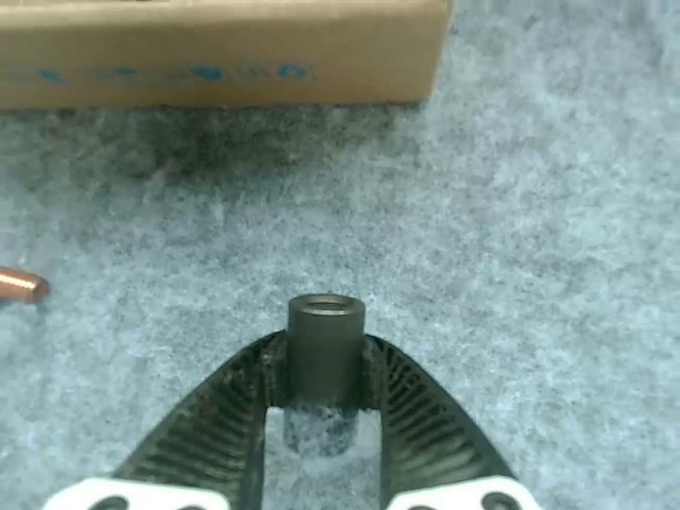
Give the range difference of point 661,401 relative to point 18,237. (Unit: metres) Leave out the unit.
-0.027
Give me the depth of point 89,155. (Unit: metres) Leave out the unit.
0.158
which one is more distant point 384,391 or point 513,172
point 513,172
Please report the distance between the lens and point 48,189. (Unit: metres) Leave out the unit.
0.159
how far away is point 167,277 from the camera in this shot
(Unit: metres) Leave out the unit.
0.151
